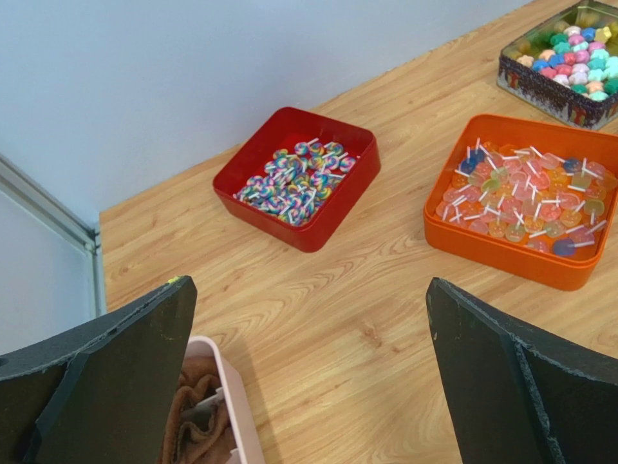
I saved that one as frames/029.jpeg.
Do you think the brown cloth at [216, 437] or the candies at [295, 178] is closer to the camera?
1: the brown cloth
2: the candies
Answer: 1
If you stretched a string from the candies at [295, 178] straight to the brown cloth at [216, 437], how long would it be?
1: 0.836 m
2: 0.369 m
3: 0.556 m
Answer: 2
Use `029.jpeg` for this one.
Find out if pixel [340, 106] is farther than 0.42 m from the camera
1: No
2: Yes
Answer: 2
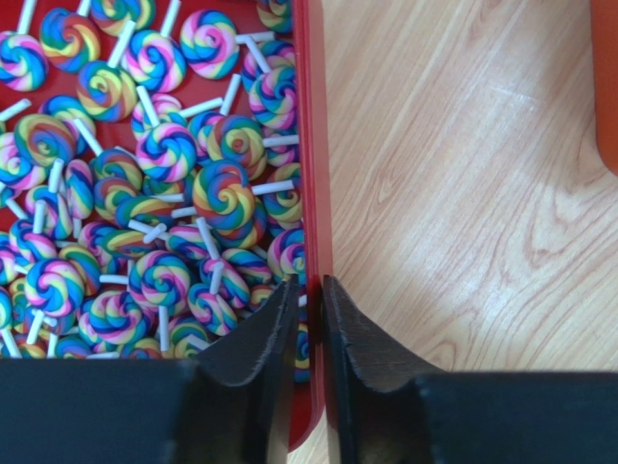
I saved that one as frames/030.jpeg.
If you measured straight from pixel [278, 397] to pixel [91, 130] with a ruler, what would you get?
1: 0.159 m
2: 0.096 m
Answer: 1
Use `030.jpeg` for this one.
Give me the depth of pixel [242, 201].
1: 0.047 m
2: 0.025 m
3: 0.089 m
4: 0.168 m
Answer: 4
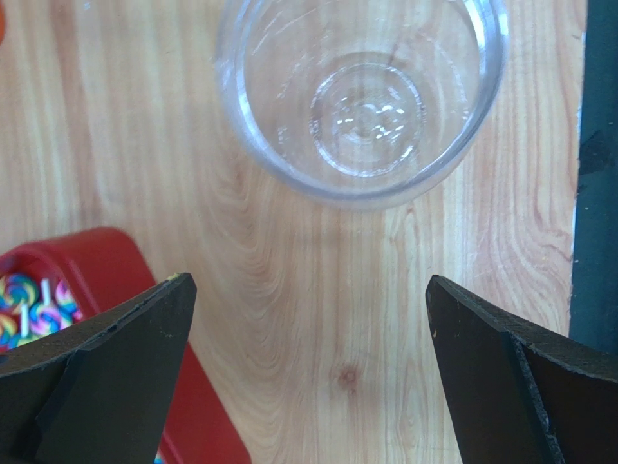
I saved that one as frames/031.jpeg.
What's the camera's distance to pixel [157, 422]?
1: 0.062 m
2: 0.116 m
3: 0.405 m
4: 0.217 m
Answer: 2
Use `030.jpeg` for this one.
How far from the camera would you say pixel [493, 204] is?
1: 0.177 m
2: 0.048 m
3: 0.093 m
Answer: 1
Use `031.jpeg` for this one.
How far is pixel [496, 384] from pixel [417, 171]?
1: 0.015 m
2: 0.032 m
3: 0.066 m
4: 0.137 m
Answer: 4
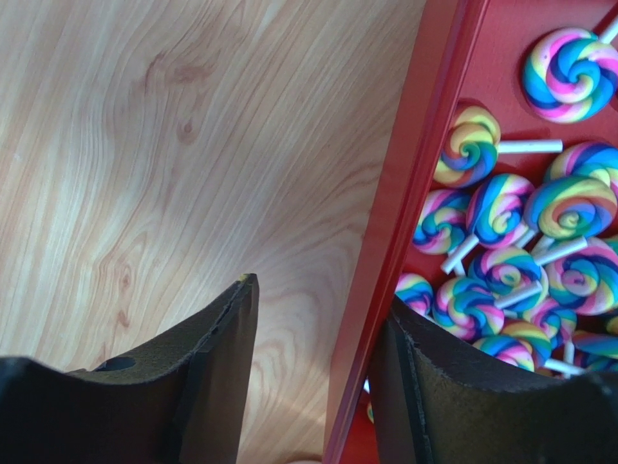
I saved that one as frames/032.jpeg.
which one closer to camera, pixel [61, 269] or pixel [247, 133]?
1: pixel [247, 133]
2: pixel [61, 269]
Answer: 1
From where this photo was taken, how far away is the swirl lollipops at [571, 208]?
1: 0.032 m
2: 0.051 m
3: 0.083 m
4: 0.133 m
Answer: 4
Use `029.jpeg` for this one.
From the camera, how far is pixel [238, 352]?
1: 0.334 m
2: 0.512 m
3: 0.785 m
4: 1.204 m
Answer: 2
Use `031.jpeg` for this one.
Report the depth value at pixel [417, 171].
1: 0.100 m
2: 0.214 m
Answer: 2
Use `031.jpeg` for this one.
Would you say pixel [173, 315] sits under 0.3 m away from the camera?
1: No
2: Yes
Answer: 2
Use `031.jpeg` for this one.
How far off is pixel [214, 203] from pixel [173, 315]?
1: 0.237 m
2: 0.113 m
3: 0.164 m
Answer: 2
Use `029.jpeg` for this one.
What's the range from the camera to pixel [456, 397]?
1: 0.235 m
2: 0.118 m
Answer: 2
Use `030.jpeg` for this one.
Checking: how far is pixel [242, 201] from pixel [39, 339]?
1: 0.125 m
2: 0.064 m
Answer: 1
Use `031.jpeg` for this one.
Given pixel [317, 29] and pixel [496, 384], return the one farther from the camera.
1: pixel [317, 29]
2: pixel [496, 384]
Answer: 1
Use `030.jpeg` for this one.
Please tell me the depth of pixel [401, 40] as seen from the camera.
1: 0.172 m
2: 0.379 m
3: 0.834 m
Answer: 1
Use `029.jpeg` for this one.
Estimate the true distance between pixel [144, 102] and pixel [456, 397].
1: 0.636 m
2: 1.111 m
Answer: 1
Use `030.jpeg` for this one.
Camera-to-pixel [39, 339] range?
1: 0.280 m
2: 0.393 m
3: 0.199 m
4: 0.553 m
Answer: 3
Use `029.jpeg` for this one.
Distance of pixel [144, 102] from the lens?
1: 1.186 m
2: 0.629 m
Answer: 2
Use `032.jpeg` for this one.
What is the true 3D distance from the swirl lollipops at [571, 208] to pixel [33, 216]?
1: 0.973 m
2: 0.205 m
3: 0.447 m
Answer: 2
